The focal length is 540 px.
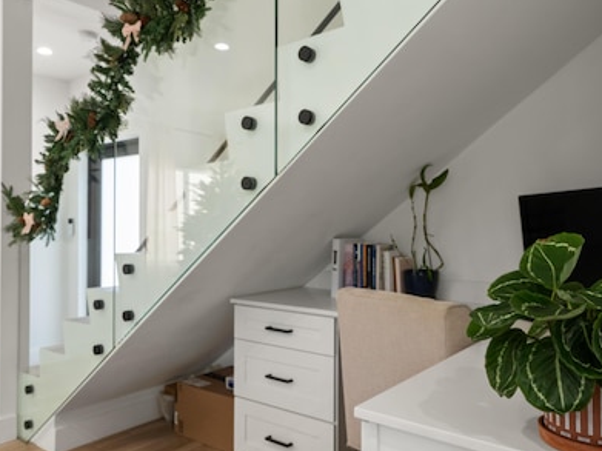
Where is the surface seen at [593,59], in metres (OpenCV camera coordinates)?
(1.25, -0.71, 2.29)

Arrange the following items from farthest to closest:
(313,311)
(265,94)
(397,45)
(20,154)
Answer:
(20,154)
(313,311)
(265,94)
(397,45)

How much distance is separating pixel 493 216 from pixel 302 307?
1.02m

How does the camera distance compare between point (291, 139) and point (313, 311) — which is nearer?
point (291, 139)

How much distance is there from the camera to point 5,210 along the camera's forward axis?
2867 mm

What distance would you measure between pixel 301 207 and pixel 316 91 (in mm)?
538

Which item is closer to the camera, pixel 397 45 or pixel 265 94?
pixel 397 45

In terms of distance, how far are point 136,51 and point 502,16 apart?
1420 mm

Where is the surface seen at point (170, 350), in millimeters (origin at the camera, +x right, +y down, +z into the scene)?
(-677, 645, 2770)

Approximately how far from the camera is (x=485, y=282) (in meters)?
2.58

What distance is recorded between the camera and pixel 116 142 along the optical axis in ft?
7.67

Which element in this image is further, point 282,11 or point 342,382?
point 342,382

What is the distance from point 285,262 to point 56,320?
1.29m

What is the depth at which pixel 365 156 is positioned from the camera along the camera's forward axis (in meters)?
2.11

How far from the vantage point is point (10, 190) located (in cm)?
274

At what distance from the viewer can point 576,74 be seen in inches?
91.9

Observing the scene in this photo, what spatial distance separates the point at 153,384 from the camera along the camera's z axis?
3181mm

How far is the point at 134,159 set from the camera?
2.29 m

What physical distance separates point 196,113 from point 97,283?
0.98 metres

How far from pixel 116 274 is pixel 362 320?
3.79 feet

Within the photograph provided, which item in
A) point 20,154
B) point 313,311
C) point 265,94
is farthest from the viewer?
point 20,154

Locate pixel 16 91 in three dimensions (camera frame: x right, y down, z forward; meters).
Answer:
(-1.56, -0.73, 2.92)

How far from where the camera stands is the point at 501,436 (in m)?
1.02
